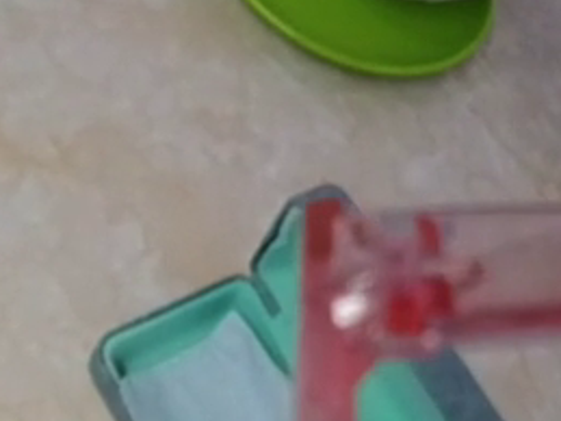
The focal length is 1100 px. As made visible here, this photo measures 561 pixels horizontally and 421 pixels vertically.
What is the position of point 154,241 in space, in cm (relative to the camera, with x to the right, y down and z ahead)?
(-4.6, 1.2, 40.2)

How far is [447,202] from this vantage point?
46.8cm

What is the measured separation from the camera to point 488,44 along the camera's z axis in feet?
1.74

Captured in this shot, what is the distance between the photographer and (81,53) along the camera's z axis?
0.43m

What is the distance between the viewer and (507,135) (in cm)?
50.4

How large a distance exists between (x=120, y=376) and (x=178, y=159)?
0.10 meters

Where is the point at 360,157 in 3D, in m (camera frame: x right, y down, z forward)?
(0.034, -0.022, 0.462)

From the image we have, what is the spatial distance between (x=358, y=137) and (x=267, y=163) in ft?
0.16

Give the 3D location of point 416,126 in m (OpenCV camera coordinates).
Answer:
(0.060, -0.036, 0.484)

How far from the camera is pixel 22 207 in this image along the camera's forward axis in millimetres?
387

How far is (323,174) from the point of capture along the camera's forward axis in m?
0.45

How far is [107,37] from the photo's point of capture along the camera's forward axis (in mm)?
439

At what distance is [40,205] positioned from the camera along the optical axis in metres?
0.39

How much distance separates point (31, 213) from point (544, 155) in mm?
245

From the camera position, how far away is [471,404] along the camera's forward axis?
1.043 ft
